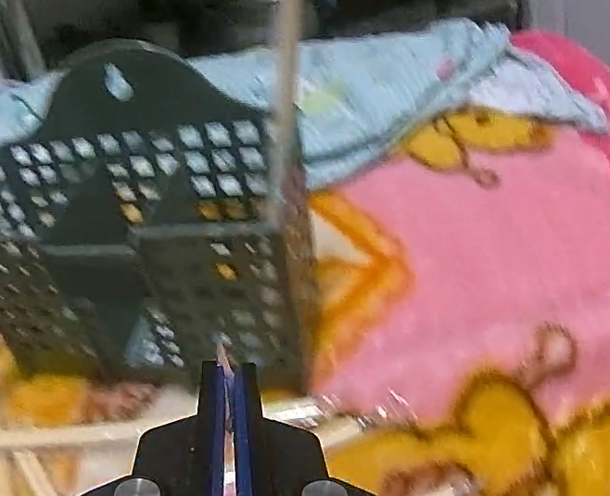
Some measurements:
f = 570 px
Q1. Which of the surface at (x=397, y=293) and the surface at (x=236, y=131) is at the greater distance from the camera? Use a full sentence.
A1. In this photo, of the surface at (x=397, y=293) and the surface at (x=236, y=131), the more distant one is the surface at (x=397, y=293).

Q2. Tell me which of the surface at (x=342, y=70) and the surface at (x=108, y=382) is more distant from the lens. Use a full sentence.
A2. Of the surface at (x=342, y=70) and the surface at (x=108, y=382), the more distant from the viewpoint is the surface at (x=342, y=70).

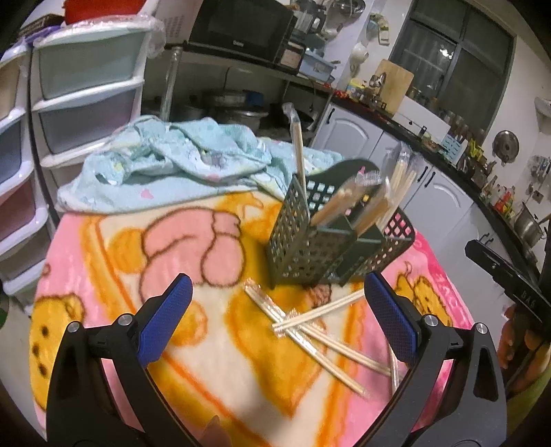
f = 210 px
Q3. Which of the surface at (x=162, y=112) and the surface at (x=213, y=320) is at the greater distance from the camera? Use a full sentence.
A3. In this photo, of the surface at (x=162, y=112) and the surface at (x=213, y=320), the more distant one is the surface at (x=162, y=112).

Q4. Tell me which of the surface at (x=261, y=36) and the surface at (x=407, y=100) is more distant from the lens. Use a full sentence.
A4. Of the surface at (x=261, y=36) and the surface at (x=407, y=100), the more distant from the viewpoint is the surface at (x=407, y=100).

